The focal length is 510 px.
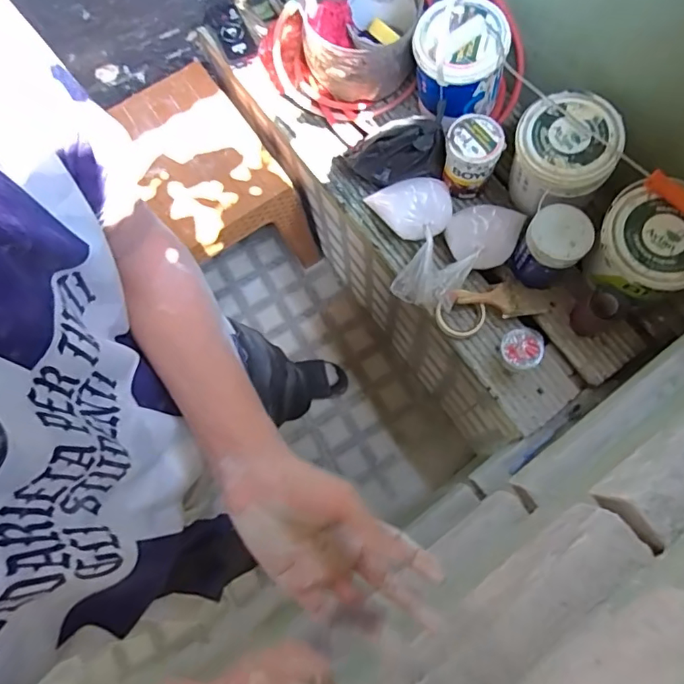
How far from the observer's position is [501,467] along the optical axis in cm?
95.8

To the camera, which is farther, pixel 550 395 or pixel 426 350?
pixel 426 350

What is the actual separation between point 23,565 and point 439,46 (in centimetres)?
99.0

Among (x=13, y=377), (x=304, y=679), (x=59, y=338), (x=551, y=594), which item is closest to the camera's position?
(x=304, y=679)

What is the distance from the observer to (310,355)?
1.570 m

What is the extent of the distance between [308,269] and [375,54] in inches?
30.41

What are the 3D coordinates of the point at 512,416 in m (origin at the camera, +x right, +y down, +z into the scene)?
(0.322, 0.137, 0.959)

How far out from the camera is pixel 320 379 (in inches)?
59.33

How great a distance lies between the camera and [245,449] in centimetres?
39.2

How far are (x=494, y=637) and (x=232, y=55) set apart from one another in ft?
3.993

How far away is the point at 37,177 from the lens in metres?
0.274

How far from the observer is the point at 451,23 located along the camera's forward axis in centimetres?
92.8

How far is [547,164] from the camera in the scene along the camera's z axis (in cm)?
85.6

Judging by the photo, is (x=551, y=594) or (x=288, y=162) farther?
(x=288, y=162)

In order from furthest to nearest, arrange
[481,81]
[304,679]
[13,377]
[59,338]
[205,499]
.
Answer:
[481,81] > [205,499] > [59,338] > [13,377] > [304,679]

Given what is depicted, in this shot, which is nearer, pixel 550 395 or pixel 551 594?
pixel 551 594

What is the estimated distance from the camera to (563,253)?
33.38 inches

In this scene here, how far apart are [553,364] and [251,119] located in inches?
36.63

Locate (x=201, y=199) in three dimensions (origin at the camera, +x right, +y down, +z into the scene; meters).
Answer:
(-0.328, -0.336, 1.189)

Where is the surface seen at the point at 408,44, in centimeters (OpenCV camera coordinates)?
(13.1, -58.7, 95.1)

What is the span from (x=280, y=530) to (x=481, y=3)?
0.991 m

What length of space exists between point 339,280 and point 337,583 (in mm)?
1270

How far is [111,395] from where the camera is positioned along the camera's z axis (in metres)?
0.396
